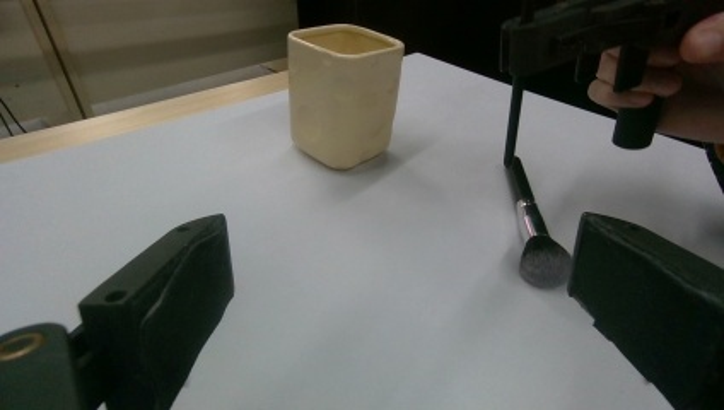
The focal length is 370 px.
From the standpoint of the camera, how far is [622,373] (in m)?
0.216

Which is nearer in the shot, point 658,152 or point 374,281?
point 374,281

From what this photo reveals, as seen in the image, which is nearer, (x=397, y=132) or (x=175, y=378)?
(x=175, y=378)

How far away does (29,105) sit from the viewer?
115.3 centimetres

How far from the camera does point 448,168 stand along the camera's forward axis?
1.225 feet

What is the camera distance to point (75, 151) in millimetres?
337

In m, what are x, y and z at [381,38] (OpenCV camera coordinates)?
(0.017, -0.151, 0.333)

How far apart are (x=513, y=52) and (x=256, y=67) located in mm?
1711

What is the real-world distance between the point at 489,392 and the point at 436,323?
0.155 feet

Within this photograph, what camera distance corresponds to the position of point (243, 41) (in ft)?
5.235

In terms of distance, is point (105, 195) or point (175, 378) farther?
point (105, 195)

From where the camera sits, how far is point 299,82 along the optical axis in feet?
1.039

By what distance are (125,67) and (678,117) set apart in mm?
1558

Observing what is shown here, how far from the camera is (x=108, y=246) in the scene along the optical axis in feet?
0.833

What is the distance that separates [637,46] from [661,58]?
27 mm

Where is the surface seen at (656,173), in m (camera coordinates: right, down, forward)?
(0.325, -0.036, 0.406)

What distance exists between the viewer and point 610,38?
0.185m

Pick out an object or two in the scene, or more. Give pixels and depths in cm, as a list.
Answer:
- worktop (359, 282): 25.1 cm
